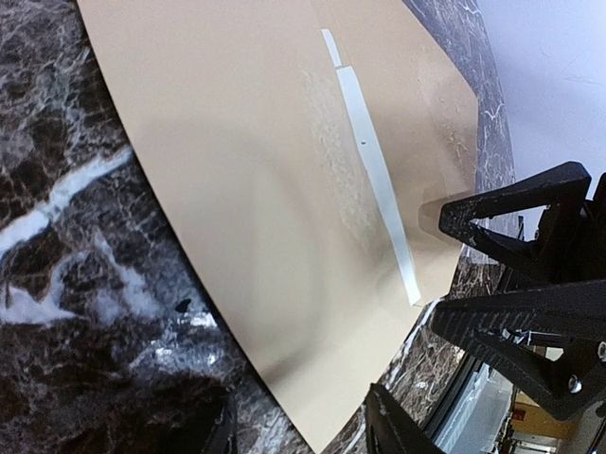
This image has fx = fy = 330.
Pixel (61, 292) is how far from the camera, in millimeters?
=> Close to 63mm.
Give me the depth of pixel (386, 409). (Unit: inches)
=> Its depth is about 2.9in.
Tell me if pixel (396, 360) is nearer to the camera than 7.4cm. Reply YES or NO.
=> NO
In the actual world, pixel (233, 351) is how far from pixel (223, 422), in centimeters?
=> About 2.6cm, straight-line.
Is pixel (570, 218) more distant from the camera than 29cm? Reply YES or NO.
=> NO
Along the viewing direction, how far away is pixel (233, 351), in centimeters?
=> Its depth is about 9.7cm.
